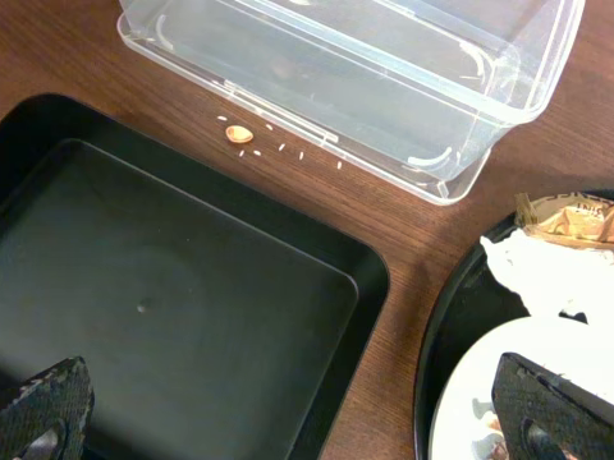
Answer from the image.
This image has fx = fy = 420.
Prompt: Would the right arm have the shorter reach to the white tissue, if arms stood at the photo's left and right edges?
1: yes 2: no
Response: 1

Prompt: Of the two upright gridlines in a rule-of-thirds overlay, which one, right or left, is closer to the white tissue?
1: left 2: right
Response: 2

